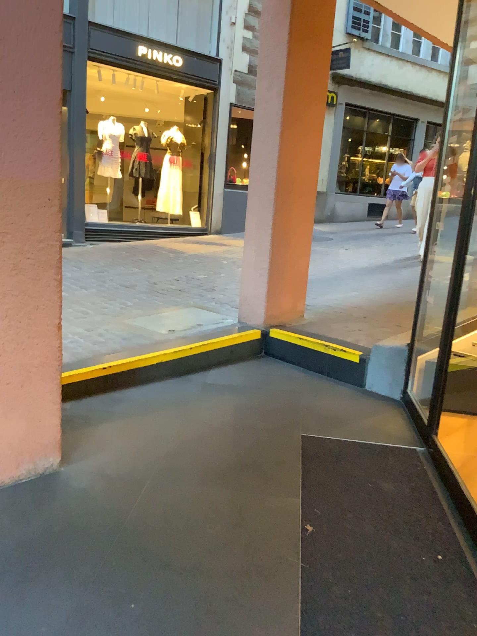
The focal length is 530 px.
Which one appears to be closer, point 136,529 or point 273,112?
point 136,529

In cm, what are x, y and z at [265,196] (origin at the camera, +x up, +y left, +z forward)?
(83, -20, 385)

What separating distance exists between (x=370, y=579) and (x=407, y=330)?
7.92ft

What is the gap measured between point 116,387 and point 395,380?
1637 mm

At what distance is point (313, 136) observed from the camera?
377cm

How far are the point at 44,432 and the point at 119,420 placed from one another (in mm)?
609

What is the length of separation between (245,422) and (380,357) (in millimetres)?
1026

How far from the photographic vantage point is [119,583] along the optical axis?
1.53 meters

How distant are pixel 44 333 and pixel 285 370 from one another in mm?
1973

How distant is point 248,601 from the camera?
150cm

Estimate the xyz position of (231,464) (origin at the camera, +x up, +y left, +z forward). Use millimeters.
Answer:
(-655, 28, 2271)

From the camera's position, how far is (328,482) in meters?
2.19

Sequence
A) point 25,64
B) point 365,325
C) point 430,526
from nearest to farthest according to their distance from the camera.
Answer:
point 25,64 < point 430,526 < point 365,325

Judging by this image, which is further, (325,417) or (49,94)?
(325,417)

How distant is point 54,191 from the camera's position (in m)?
1.89

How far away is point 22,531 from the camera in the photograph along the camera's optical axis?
1.73m

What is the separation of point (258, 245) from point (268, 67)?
4.02 ft

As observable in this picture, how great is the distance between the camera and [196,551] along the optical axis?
169 cm

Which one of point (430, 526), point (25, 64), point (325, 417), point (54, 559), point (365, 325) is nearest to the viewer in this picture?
point (54, 559)

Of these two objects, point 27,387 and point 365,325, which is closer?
point 27,387

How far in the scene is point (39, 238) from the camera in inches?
74.1

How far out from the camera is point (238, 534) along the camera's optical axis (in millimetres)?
1798

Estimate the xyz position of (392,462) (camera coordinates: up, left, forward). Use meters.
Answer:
(-0.68, -0.70, 2.39)
